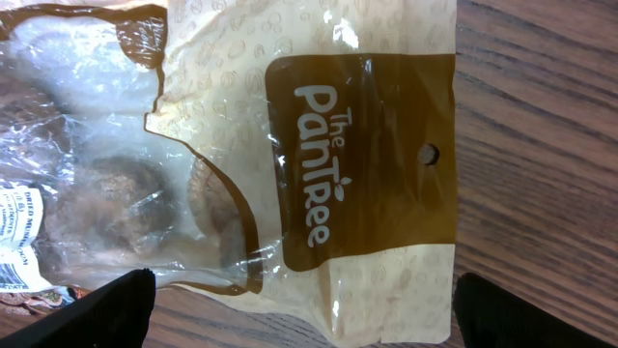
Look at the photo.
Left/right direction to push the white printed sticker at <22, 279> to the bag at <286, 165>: right.
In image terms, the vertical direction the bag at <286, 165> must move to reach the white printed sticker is down.
